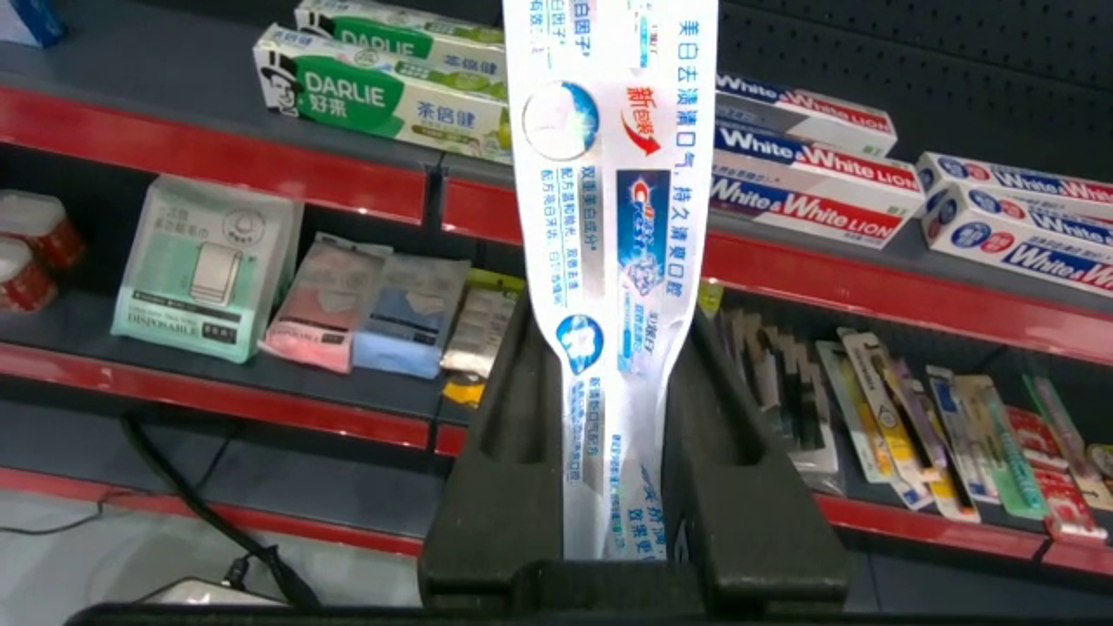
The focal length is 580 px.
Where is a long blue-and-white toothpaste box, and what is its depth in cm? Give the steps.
Location: (1021, 233)
Edge pixels: (1013, 270), (1032, 198)
Span in pixels = sqrt((1032 - 1013)^2 + (270 - 198)^2) = 74 px
Physical span ≈ 5.9 cm
Depth = focal length * physical span / span in pixels = 580 * 5.9 / 74 = 46.2 cm
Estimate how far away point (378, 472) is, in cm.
109.0
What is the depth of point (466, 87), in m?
0.404
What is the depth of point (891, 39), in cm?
58.0
